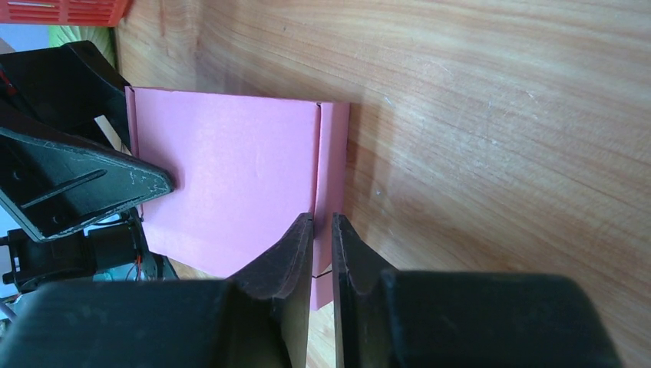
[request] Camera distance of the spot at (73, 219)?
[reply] about 19.2 centimetres
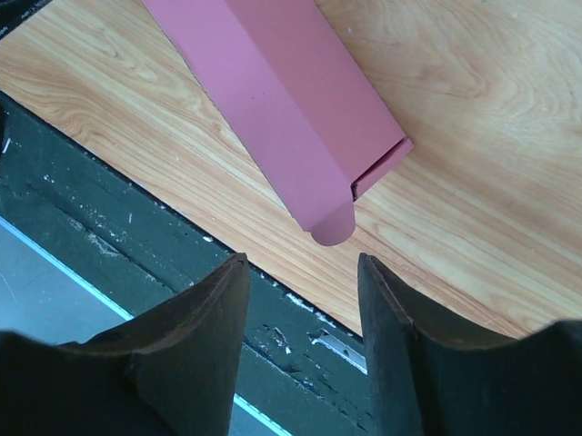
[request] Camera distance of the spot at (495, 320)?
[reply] about 21.8 centimetres
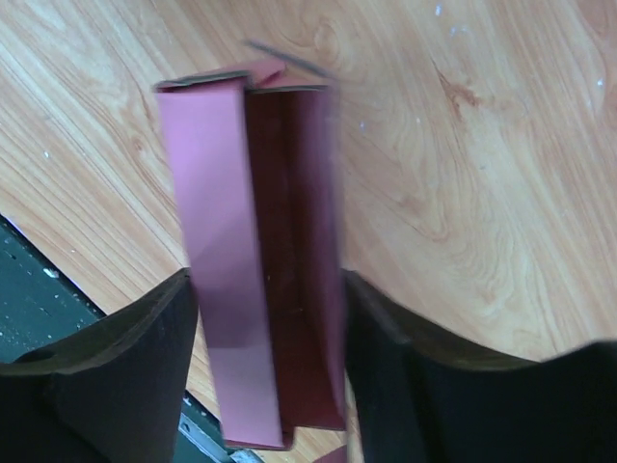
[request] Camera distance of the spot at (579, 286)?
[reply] about 23.9 centimetres
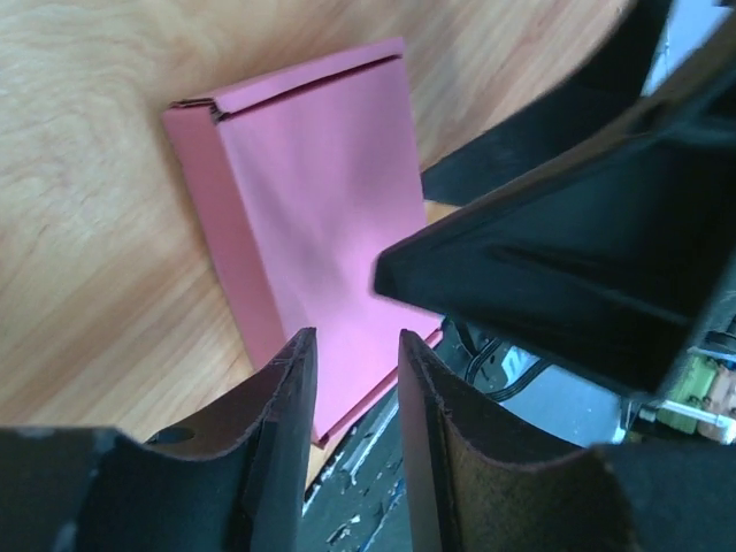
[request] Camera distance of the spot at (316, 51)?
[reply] about 17.8 centimetres
